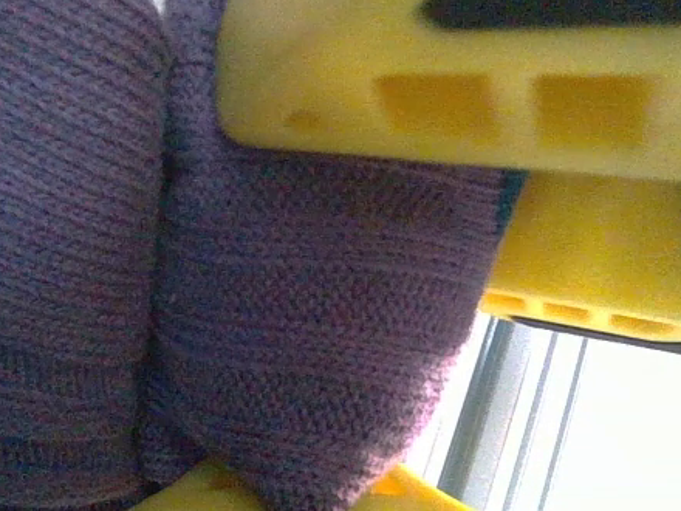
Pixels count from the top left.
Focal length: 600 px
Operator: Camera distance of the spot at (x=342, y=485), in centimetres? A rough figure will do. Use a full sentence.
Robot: The camera sees the spot at (x=342, y=485) at a depth of 7 centimetres.
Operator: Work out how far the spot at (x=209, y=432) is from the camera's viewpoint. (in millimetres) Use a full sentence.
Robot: Measured from the camera, the spot at (x=209, y=432) is 72 millimetres away.
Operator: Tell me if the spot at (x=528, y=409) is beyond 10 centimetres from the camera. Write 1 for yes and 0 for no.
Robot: 1
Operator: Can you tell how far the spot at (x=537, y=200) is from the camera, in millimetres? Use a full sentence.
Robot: The estimated depth of the spot at (x=537, y=200) from the camera is 97 millimetres.
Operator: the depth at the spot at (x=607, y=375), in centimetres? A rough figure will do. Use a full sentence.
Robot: In camera coordinates, the spot at (x=607, y=375) has a depth of 27 centimetres.
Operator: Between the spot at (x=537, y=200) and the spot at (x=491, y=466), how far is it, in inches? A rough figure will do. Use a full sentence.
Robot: The actual distance between the spot at (x=491, y=466) and the spot at (x=537, y=200) is close to 5 inches.
